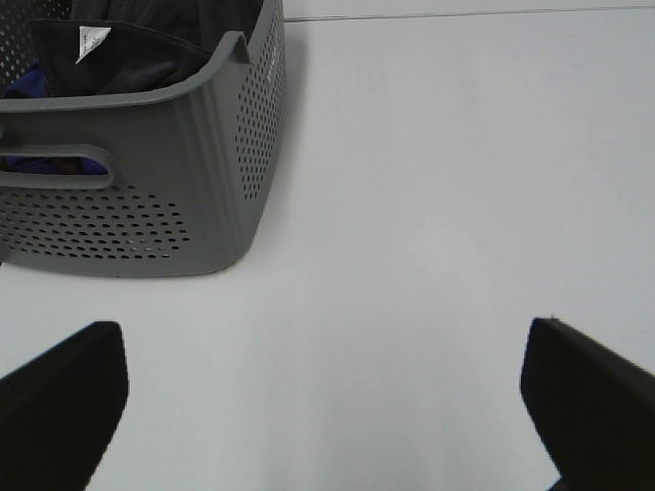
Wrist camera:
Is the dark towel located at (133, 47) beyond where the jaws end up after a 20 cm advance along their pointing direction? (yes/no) yes
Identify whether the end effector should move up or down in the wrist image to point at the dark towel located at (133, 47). up
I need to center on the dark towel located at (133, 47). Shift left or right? left
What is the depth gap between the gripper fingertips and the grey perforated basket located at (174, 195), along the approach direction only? 22.5 cm
